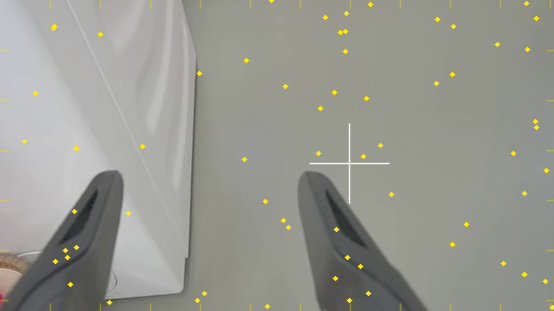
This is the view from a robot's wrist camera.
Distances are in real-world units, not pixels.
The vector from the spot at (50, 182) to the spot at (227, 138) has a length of 33 centimeters.
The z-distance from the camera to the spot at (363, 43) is 72 centimeters.
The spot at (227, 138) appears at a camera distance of 61 centimeters.
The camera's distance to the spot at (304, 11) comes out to 81 centimeters.
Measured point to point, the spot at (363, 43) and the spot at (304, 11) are 15 centimeters apart.
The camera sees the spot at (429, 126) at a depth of 58 centimeters.
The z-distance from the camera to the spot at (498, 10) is 72 centimeters.
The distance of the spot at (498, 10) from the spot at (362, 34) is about 20 centimeters.
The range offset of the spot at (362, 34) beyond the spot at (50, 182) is 44 centimeters.
